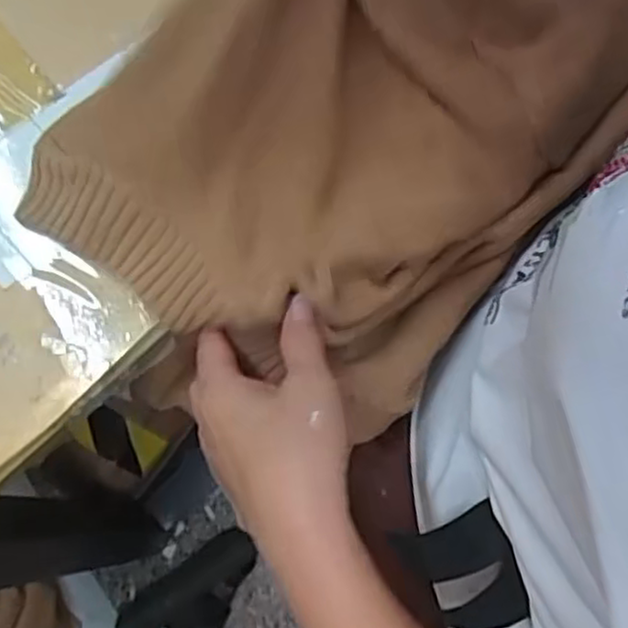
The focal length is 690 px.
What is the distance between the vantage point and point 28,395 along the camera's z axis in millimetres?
357

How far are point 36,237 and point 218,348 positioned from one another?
0.391ft

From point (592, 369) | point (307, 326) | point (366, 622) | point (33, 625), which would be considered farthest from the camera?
point (33, 625)

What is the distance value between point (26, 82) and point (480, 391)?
0.31m

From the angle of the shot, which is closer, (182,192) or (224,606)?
(182,192)

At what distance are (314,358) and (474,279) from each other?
0.11 metres

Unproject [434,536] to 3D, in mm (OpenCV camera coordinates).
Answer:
(57, 104, 337)

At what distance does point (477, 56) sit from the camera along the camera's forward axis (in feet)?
1.11

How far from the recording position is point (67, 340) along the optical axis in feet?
1.19

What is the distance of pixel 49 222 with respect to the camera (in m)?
0.37

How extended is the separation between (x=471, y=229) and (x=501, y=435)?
116 millimetres

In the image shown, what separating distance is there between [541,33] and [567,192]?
0.08m

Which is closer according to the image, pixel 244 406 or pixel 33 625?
pixel 244 406

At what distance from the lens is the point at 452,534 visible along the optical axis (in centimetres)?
33.5

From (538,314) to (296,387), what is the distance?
4.74 inches

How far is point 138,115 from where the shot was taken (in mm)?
347

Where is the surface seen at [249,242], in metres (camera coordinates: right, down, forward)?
(-0.034, -0.038, 0.364)

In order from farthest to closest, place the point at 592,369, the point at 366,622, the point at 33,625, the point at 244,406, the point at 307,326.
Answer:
the point at 33,625 > the point at 307,326 > the point at 244,406 > the point at 366,622 > the point at 592,369

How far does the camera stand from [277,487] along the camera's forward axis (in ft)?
0.92

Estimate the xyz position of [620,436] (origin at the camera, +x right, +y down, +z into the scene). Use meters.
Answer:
(0.076, 0.030, 0.175)

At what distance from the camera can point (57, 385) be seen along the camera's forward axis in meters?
0.36

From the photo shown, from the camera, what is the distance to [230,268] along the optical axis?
361 mm

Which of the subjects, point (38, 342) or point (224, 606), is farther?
point (224, 606)
